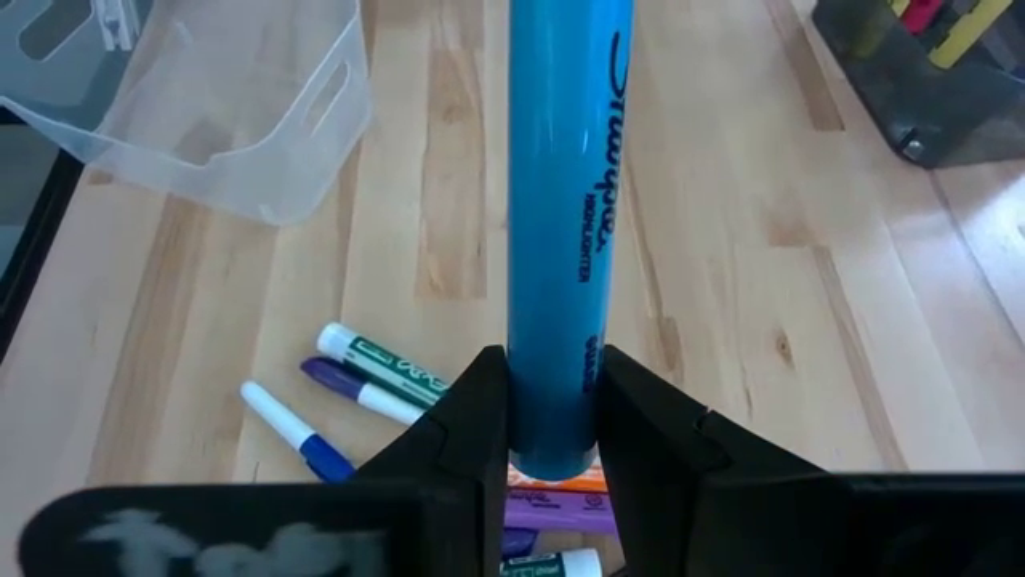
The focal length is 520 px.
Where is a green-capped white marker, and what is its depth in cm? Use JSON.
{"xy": [396, 375], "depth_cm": 27.3}
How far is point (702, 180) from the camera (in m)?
0.35
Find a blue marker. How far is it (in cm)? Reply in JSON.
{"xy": [570, 32], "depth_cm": 6.6}
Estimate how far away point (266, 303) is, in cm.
30.8
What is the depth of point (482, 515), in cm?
6.3
